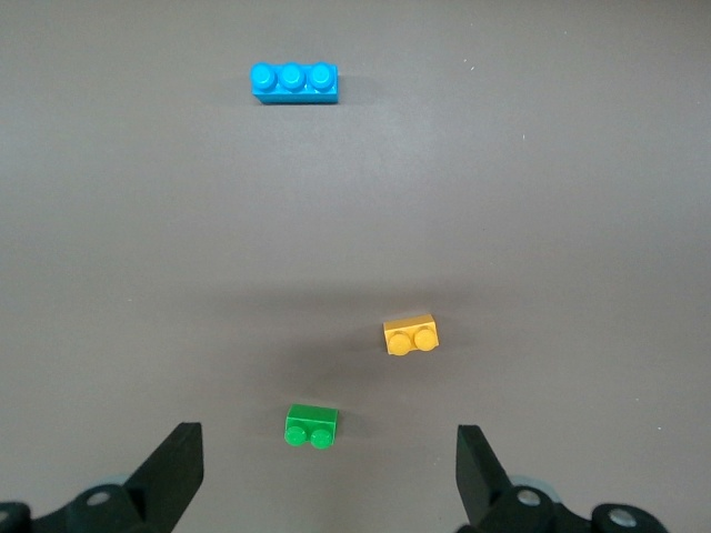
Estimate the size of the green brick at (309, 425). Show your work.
True size ≈ 6.4 cm
Edges: (285, 423), (336, 429)
Apparent size = sqrt((336 - 285)^2 + (429 - 423)^2) = 51 px
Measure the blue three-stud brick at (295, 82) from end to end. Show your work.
True size ≈ 9.1 cm
Edges: (252, 82), (337, 82)
Apparent size = 337 - 252 = 85 px
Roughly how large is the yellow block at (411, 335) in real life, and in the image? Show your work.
True size ≈ 6.0 cm
Edges: (385, 340), (435, 331)
Apparent size = sqrt((435 - 385)^2 + (340 - 331)^2) = 51 px
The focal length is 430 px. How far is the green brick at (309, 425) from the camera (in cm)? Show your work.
Depth = focal length * true size / apparent size = 430 * 6.4 / 51 = 54.0 cm
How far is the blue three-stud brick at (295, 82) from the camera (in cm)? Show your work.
Depth = focal length * true size / apparent size = 430 * 9.1 / 85 = 46.0 cm
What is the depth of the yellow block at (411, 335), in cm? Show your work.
Depth = focal length * true size / apparent size = 430 * 6.0 / 51 = 50.6 cm
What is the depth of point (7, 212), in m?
0.533
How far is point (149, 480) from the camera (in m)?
0.118
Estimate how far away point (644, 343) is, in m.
0.558
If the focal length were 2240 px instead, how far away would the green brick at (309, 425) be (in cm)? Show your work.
Depth = focal length * true size / apparent size = 2240 * 6.4 / 51 = 281.1 cm
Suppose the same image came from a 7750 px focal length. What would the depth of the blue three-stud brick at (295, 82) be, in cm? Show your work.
Depth = focal length * true size / apparent size = 7750 * 9.1 / 85 = 829.7 cm
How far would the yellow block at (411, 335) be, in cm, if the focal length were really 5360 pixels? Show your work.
Depth = focal length * true size / apparent size = 5360 * 6.0 / 51 = 630.6 cm
